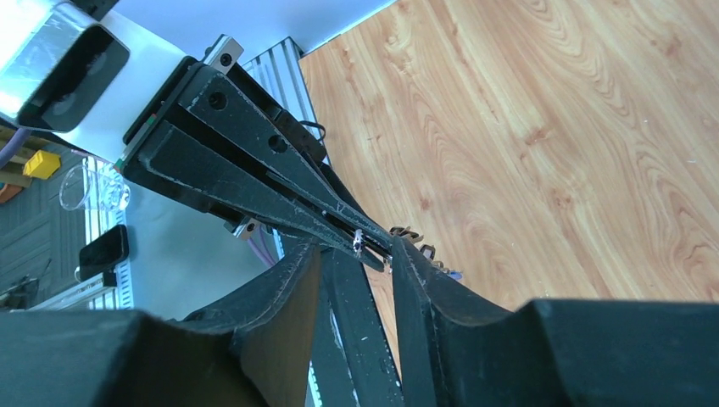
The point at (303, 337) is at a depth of 107 millimeters.
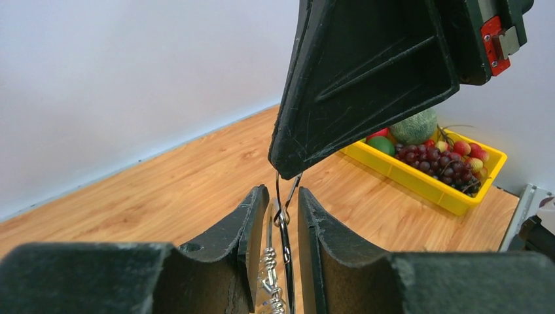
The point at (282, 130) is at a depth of 118 millimeters.
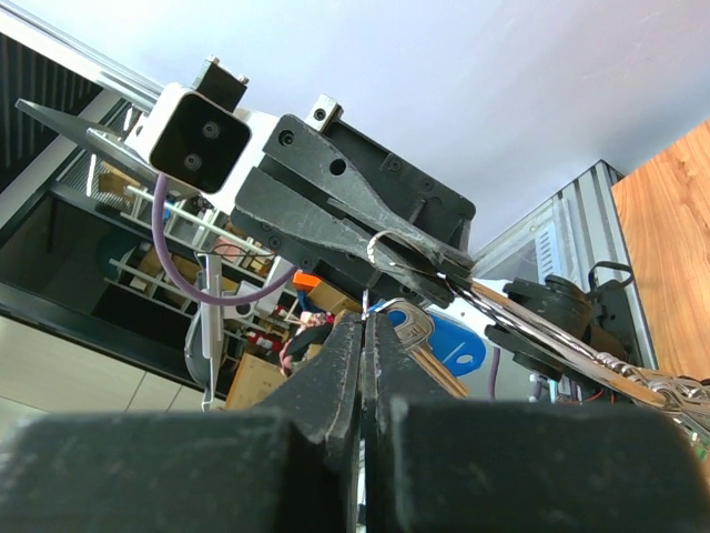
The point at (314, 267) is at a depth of 235 millimeters.
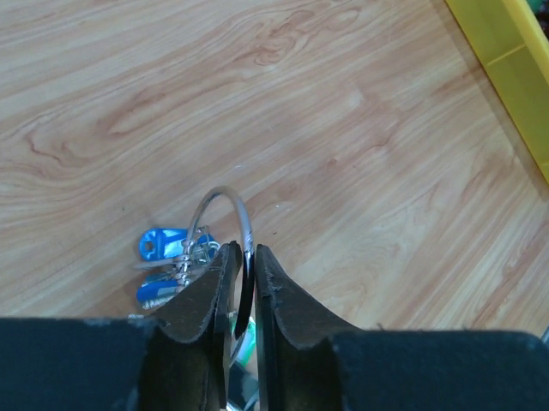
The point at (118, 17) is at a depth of 242 millimeters.
